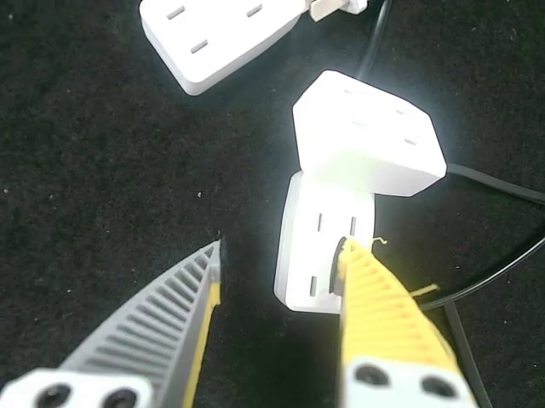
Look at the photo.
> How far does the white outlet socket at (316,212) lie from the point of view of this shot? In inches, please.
Roughly 5 in.
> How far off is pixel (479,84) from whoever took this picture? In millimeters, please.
Roughly 165 mm.
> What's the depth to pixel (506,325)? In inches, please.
Roughly 7 in.
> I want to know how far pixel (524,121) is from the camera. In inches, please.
Roughly 7 in.
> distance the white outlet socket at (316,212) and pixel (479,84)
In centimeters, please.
Roughly 10 cm.
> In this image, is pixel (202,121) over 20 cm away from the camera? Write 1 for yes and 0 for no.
0
